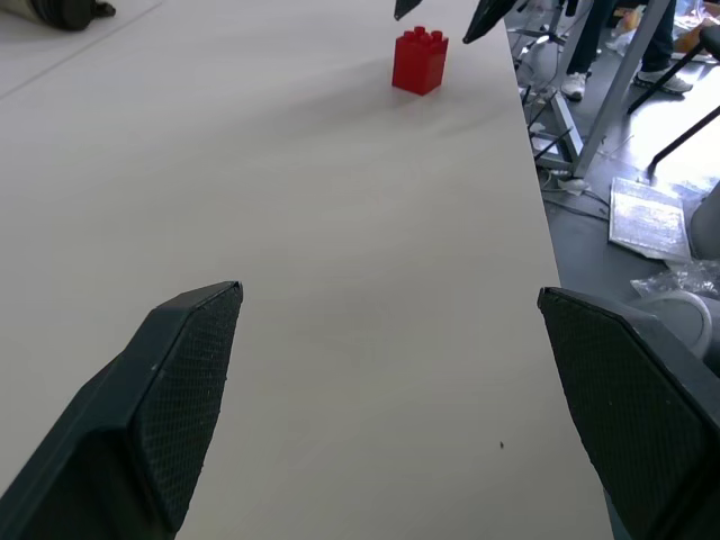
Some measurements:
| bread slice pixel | not in frame |
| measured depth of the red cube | 34.7 cm |
